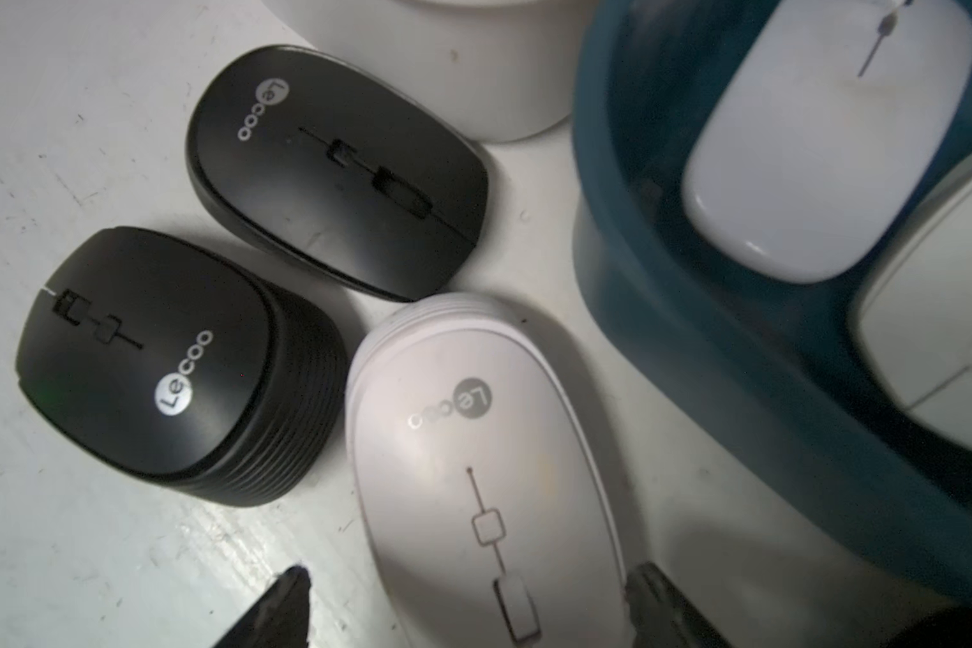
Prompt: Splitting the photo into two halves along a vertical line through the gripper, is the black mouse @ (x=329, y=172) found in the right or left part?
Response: Left.

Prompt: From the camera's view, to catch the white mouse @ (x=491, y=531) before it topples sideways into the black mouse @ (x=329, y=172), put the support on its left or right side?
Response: Left.

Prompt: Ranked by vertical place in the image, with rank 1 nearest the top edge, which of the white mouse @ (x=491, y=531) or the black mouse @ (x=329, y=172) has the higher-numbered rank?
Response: The white mouse.

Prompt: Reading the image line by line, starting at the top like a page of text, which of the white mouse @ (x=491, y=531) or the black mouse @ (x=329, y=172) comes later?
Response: The white mouse.

